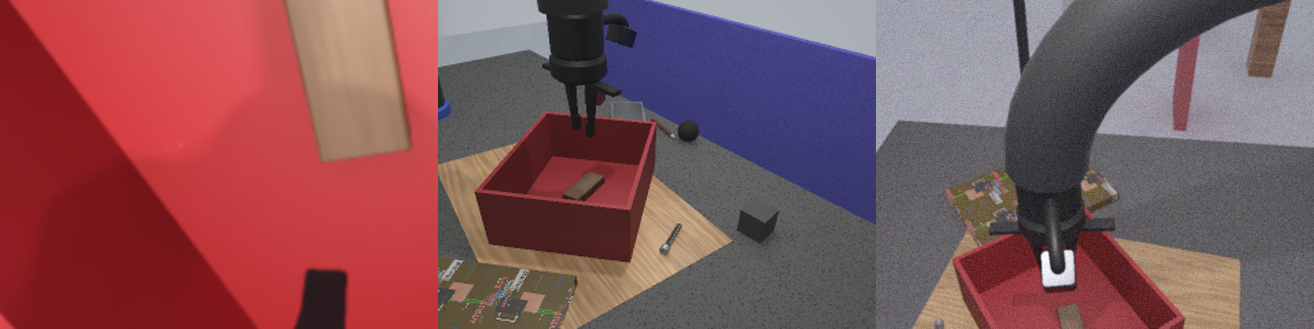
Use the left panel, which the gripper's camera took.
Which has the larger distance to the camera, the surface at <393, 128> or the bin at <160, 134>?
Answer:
The bin at <160, 134>
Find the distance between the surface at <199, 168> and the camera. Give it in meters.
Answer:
~0.244m
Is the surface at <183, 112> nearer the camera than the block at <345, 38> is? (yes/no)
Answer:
No
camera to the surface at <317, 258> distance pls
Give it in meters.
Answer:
~0.252m
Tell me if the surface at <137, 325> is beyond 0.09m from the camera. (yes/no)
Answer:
Yes
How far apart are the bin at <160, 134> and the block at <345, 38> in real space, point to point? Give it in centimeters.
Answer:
~7.2cm
